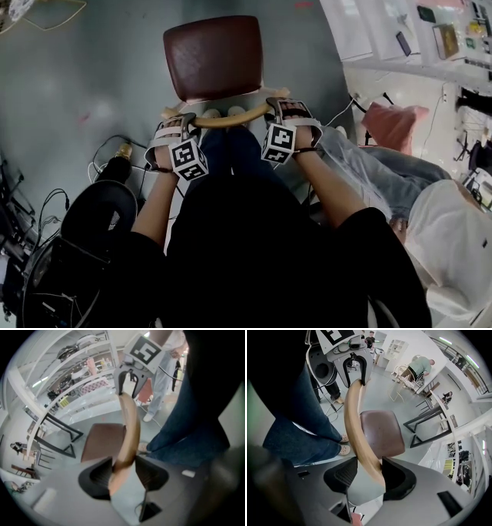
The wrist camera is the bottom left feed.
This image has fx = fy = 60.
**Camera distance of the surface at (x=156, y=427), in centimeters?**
84.0

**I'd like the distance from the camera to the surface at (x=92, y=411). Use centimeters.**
148.3

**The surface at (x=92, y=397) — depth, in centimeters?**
94.7

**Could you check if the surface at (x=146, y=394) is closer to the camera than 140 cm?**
yep

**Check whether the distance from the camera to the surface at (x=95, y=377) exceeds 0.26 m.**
yep

